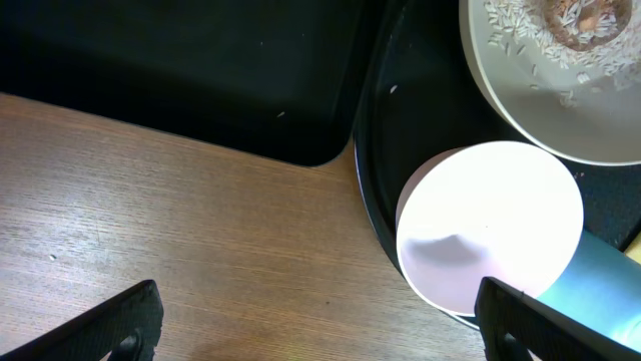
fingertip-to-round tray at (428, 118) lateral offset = 7.7 centimeters right
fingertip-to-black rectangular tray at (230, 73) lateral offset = 6.2 centimeters left
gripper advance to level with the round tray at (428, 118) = 16.1 centimeters
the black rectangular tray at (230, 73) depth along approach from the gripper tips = 16.1 centimeters
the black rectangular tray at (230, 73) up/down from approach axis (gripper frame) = 4.1 centimeters up
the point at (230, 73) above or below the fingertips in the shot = above
